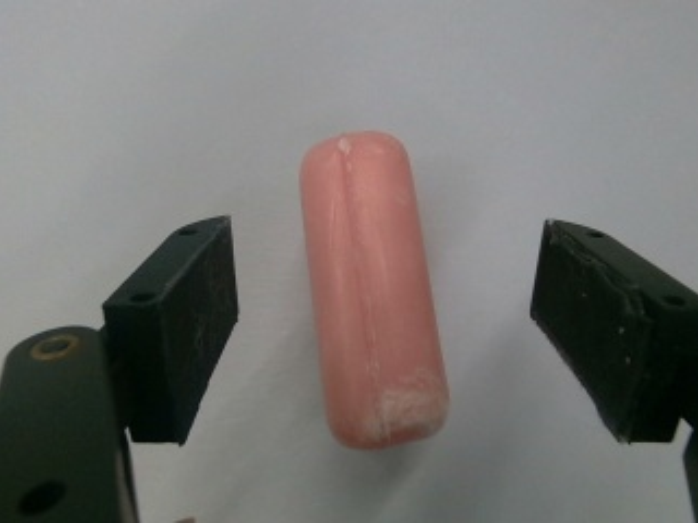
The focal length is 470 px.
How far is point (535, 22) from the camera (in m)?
0.19
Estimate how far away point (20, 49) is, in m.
0.19
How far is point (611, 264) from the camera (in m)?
0.08
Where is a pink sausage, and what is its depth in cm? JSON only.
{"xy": [369, 295], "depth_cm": 11.2}
